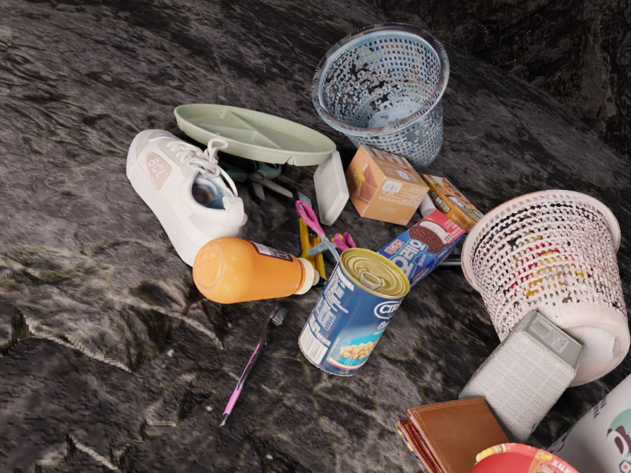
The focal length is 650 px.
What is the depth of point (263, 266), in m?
0.65
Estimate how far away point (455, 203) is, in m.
1.20
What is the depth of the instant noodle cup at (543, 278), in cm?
106.2
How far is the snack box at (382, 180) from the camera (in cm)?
102.7
